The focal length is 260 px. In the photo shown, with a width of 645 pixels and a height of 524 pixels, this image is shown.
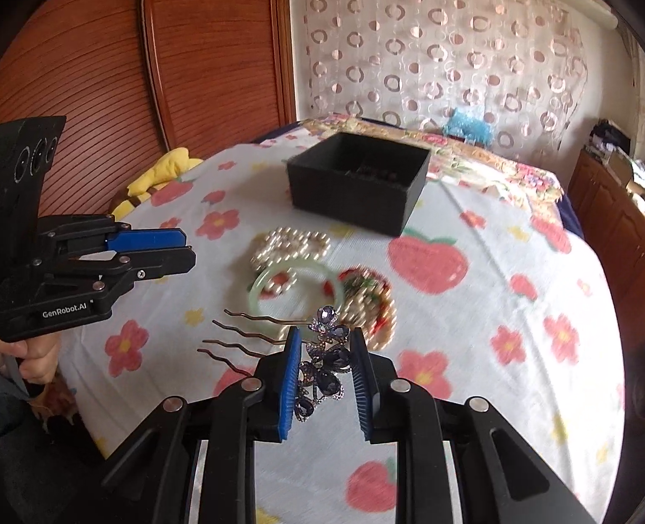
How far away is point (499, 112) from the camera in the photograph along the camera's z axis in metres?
1.350

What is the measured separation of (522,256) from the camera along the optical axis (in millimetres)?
225

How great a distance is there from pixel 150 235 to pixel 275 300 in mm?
109

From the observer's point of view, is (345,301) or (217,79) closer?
(345,301)

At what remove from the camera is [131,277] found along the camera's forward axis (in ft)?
0.383

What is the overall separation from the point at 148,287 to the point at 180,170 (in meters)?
0.477

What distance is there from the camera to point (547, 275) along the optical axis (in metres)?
0.203

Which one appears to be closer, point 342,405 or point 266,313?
point 342,405

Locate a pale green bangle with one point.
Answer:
(291, 296)

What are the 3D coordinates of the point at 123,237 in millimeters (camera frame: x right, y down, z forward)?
(-137, -18, 139)

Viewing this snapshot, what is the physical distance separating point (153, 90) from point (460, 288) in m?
0.993

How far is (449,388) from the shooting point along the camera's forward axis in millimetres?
143

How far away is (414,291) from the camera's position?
0.202 m

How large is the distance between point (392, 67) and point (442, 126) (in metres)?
0.606

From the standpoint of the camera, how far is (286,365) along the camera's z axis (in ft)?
0.290

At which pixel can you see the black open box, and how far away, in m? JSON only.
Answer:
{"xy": [358, 183], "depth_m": 0.227}

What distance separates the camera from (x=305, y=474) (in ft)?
0.367

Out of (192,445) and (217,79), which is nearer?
(192,445)

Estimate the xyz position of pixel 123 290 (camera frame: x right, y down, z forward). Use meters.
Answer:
(-0.107, 0.014, 0.109)

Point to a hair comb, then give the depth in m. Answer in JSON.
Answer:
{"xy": [323, 363], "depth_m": 0.115}
